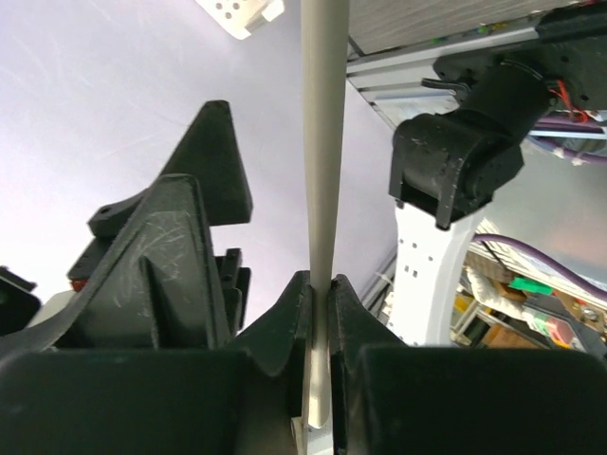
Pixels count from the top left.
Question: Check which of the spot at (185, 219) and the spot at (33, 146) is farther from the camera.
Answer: the spot at (33, 146)

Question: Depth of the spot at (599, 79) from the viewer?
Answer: about 287 mm

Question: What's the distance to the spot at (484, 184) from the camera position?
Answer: about 300 mm

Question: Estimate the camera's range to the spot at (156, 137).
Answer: about 550 mm

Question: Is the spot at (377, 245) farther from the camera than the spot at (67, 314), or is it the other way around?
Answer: the spot at (377, 245)

